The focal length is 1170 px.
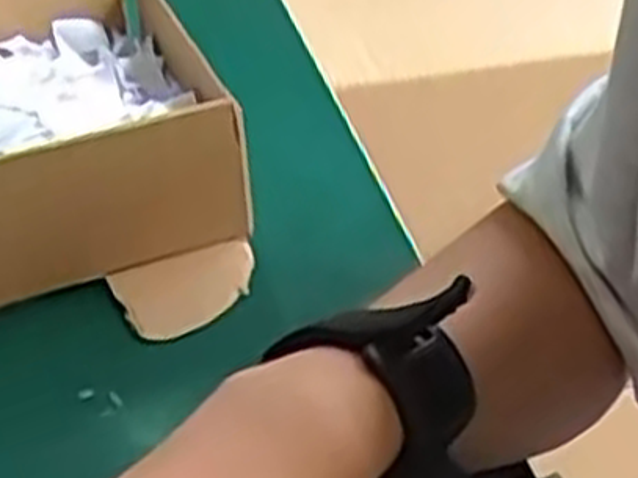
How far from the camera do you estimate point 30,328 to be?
0.50m

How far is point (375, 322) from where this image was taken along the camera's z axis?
1.052 ft

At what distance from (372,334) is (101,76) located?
309 mm

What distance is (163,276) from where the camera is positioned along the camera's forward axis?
1.726ft

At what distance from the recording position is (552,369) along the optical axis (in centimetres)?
40.0

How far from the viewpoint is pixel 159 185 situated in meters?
0.52

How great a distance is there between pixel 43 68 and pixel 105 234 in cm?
12.6

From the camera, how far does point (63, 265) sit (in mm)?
513

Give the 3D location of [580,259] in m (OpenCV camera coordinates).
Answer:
(0.089, 0.007, 0.400)

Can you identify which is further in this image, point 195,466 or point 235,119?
point 235,119

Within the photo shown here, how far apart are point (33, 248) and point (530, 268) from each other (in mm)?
221

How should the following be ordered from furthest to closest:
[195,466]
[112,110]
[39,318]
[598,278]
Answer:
1. [112,110]
2. [39,318]
3. [598,278]
4. [195,466]

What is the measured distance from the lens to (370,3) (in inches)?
38.10

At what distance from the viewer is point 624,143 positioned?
362 millimetres

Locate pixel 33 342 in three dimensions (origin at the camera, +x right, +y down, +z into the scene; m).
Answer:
(-0.120, 0.044, 0.491)

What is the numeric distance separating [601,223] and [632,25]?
0.07 meters

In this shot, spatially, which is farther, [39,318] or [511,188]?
[39,318]

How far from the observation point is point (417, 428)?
1.051 ft

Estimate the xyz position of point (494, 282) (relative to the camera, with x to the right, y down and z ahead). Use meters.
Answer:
(0.058, 0.015, 0.387)

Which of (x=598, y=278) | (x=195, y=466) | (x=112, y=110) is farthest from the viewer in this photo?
(x=112, y=110)

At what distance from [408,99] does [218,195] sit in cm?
32.5

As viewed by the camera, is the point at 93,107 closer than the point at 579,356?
No

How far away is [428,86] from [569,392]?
46.1cm
